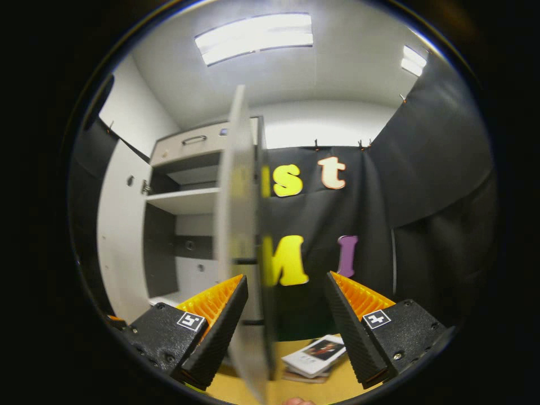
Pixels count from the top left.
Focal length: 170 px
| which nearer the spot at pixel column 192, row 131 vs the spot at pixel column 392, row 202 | The spot at pixel column 192, row 131 |
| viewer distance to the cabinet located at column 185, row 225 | 30 in |
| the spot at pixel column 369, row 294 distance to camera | 3 in |
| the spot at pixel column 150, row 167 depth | 23 in |
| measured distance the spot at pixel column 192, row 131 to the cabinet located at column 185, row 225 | 20 in |
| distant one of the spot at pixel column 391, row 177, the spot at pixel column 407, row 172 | The spot at pixel column 391, row 177 |
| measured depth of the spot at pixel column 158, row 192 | 26 in |
